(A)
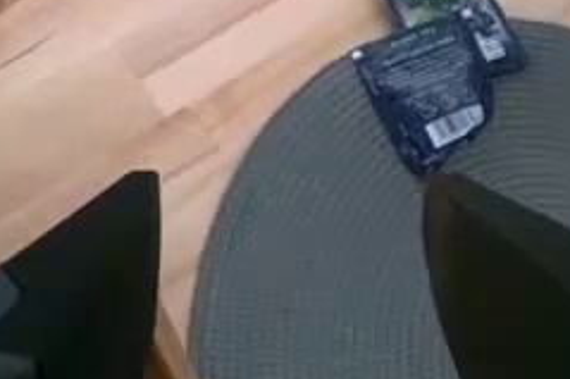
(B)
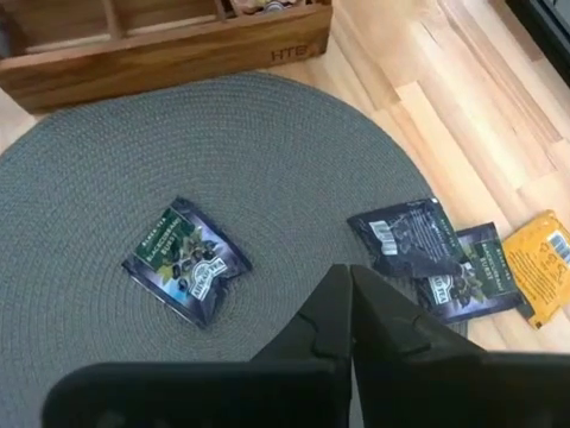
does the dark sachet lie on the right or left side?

left

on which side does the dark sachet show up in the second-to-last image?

right

